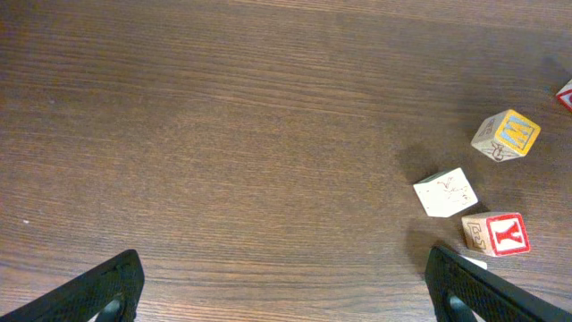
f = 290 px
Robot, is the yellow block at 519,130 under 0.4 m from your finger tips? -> Yes.
